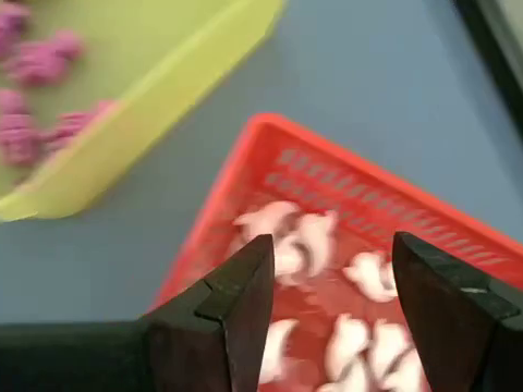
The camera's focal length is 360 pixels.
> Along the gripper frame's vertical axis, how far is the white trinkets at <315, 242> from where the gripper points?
Go 29 mm down.
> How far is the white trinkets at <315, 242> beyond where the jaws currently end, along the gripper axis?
The white trinkets at <315, 242>: 64 mm.
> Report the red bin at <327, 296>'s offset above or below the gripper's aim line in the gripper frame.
Move 56 mm down.
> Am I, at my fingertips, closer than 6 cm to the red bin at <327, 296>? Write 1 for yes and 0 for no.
0
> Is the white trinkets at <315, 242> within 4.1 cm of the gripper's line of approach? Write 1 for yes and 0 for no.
1
